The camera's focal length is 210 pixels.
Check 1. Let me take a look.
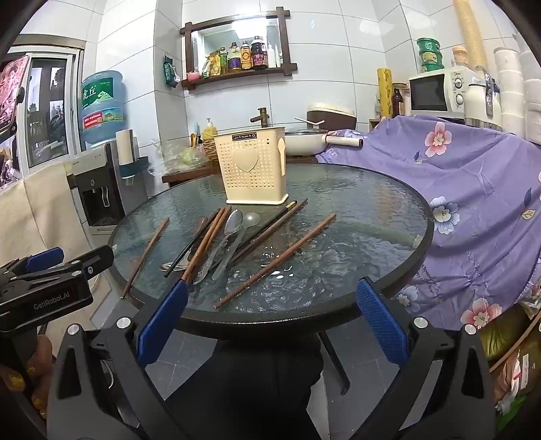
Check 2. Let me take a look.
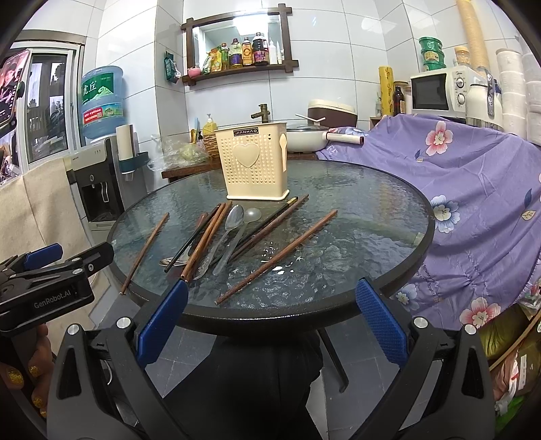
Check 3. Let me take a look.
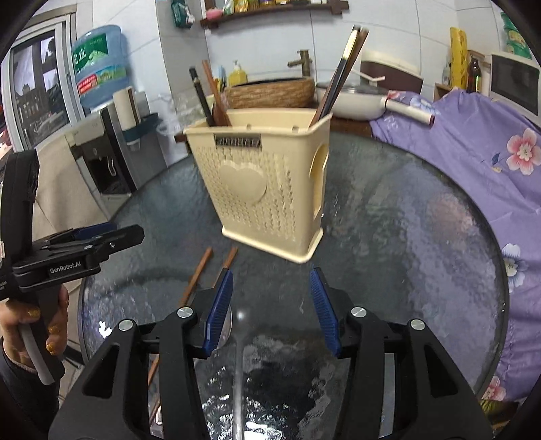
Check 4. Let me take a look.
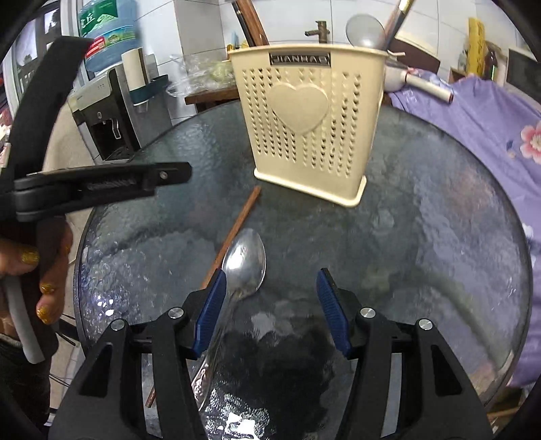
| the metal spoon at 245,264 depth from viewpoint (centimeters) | 15.5 |
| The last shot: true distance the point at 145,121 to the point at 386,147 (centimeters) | 89.6 |
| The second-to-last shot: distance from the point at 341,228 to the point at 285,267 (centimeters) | 10.0 |
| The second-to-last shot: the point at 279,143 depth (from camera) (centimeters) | 15.0 |
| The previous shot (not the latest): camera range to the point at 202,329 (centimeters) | 6.9 |
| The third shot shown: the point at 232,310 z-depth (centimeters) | 20.6 |
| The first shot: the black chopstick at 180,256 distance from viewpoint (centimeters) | 26.5 |
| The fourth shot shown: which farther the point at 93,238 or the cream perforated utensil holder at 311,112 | point at 93,238 |
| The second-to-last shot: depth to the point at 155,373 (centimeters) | 14.8 |
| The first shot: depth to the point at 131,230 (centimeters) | 39.3 |
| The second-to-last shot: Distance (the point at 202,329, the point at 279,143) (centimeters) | 13.3 |
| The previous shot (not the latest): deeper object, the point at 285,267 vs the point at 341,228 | point at 341,228 |
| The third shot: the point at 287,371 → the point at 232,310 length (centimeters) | 8.8 |
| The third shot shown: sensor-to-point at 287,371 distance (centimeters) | 15.1 |
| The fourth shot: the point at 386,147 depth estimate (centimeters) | 29.7 |
